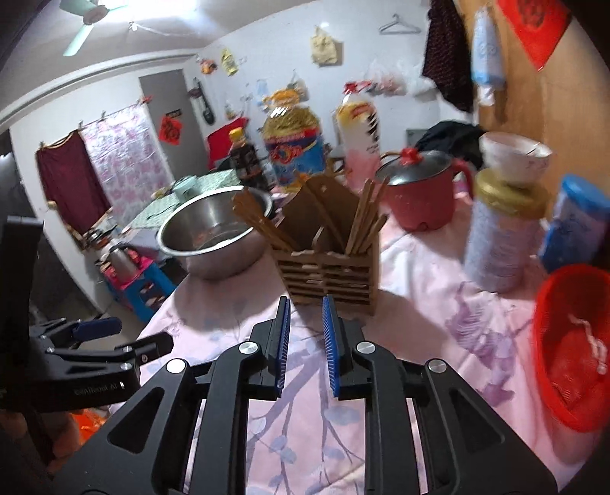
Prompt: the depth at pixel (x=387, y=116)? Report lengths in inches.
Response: 82.9

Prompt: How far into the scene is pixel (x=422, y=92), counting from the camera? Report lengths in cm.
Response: 175.3

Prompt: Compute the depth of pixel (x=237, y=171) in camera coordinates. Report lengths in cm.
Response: 57.5

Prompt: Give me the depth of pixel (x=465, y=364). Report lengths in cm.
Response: 22.7

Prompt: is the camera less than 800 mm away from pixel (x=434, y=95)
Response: no

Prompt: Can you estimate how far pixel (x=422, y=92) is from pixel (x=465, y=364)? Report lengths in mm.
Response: 2441

